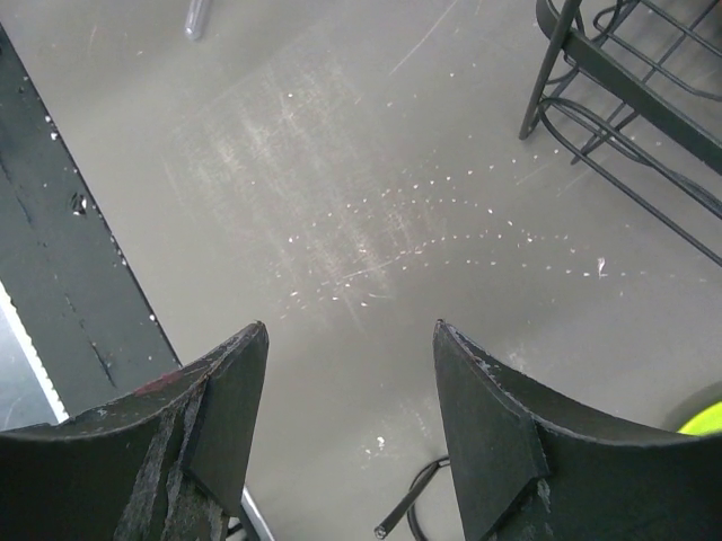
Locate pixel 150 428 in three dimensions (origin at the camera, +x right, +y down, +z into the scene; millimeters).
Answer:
(-32, 24, 68)

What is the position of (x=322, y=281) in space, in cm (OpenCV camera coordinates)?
(-2.9, 0.5, 33.6)

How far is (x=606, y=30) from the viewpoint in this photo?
11.41 inches

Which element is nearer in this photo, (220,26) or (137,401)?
(137,401)

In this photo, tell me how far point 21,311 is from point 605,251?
47.5 centimetres

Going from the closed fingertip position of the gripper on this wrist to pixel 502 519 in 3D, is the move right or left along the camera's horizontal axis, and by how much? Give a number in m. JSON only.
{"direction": "right", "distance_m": 0.030}

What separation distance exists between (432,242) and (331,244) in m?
0.076

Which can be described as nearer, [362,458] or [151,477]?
[151,477]

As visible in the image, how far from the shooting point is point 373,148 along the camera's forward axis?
0.327m

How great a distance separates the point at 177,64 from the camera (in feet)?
1.181

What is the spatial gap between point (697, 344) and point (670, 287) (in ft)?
0.130

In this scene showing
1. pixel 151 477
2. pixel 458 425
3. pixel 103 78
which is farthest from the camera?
pixel 103 78

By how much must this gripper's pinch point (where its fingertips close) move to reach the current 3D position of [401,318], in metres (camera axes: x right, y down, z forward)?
(0.033, 0.012, 0.174)

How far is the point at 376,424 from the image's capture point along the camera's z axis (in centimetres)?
32.8

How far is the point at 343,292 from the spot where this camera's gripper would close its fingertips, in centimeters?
18.4

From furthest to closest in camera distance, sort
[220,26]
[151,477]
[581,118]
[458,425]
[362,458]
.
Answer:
[220,26], [362,458], [581,118], [458,425], [151,477]

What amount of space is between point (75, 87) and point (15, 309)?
20.3 cm

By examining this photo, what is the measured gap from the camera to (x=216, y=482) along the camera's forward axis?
9.5 centimetres

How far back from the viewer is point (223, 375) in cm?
10.0

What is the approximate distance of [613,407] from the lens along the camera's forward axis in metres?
0.294

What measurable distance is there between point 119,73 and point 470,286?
340 millimetres

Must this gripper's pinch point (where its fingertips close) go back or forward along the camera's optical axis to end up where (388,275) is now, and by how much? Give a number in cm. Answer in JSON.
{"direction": "forward", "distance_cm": 17.6}

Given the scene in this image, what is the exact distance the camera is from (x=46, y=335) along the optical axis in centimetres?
38.1

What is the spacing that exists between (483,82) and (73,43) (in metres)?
0.350

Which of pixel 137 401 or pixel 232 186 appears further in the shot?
pixel 232 186

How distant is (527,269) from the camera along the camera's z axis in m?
0.305

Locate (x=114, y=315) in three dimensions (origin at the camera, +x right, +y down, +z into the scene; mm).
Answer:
(-207, 34, 370)
